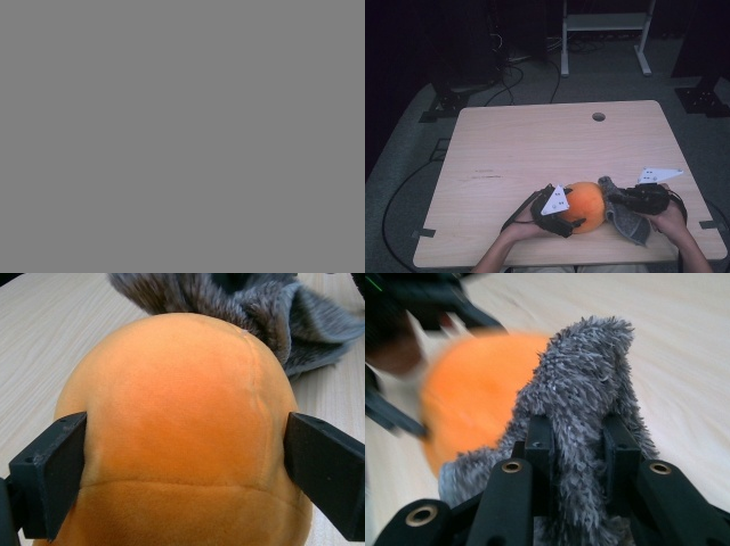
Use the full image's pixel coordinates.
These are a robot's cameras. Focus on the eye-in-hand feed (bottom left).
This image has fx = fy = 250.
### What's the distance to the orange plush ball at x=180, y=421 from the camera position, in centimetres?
8.1 centimetres

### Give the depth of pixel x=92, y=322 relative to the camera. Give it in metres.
0.318 metres

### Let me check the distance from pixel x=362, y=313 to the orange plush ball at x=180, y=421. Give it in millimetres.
284 millimetres

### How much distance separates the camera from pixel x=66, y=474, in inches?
2.7 inches

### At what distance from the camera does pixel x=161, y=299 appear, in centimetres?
13.3 centimetres

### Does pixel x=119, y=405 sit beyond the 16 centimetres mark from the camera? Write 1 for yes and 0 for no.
0

